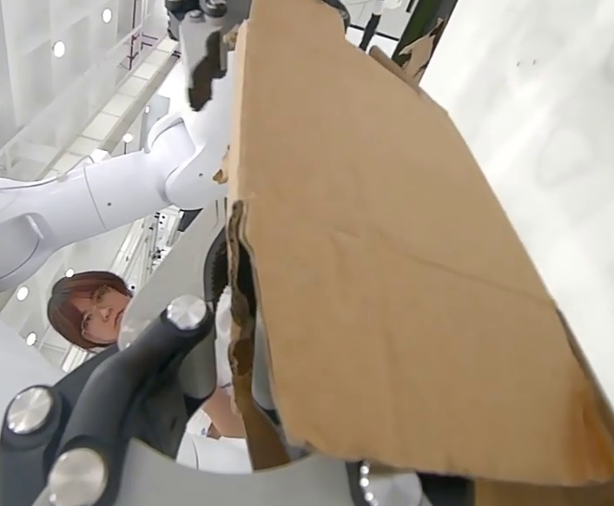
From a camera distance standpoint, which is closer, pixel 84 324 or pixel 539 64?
pixel 539 64

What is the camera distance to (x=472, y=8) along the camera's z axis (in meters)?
0.458

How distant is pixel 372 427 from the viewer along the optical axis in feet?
0.225

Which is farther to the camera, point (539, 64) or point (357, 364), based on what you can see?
point (539, 64)

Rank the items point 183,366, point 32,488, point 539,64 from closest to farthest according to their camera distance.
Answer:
point 32,488
point 183,366
point 539,64

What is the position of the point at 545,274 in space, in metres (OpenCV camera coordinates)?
(0.170, 0.015, 0.313)

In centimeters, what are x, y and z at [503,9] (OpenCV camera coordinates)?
(19.9, -24.3, 39.9)

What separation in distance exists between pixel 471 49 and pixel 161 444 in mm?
502

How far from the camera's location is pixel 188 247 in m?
0.103

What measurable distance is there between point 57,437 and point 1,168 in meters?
5.411

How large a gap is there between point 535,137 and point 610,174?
8.3 cm

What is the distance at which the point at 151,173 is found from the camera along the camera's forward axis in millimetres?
448

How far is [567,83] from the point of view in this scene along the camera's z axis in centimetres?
31.1

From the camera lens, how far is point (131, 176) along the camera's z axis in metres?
0.447

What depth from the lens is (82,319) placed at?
92.3 cm

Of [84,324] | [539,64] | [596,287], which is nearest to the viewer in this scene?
[596,287]

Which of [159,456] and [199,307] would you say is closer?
[159,456]

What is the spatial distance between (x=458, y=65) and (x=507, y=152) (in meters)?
0.166

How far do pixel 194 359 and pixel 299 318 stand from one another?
2.6cm

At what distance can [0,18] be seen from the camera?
3405mm

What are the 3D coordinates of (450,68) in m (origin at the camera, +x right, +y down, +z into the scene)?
(0.176, -0.224, 0.494)

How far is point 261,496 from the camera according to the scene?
60 mm

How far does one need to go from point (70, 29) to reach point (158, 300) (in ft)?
19.656
